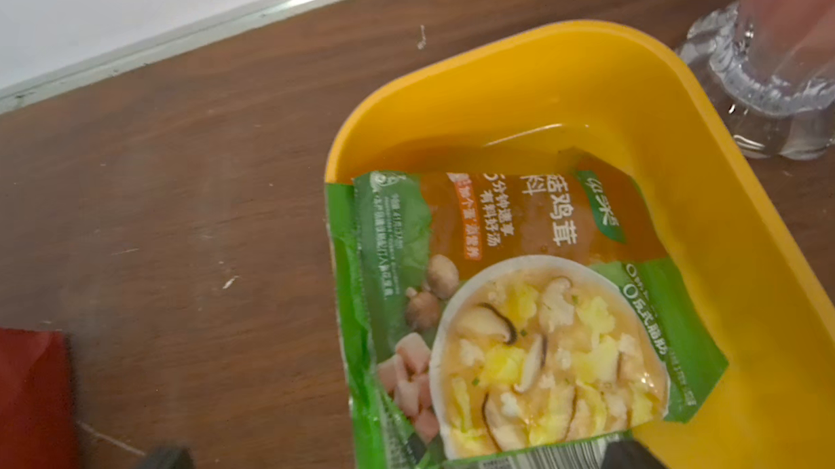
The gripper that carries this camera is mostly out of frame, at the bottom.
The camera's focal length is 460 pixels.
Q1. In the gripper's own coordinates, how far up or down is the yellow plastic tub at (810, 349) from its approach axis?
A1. 0.027 metres down.

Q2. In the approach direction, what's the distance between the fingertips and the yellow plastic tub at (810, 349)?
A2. Approximately 0.057 metres.

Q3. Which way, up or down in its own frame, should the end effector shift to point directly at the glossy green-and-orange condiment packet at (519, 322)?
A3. Down.

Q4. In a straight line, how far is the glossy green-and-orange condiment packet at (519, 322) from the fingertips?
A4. Approximately 0.101 metres.

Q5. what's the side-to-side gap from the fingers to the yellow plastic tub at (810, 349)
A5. 0.150 metres to the right.

